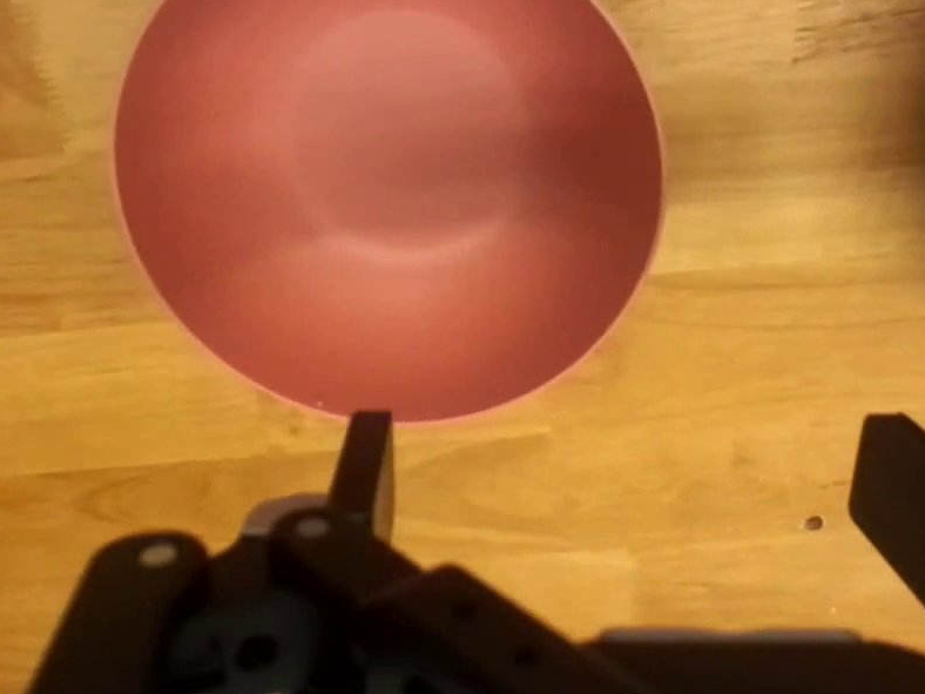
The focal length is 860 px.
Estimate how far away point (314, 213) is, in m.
0.336
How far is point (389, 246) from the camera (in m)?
0.343
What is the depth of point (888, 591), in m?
0.443
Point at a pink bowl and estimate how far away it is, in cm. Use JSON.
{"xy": [389, 143], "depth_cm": 32.2}
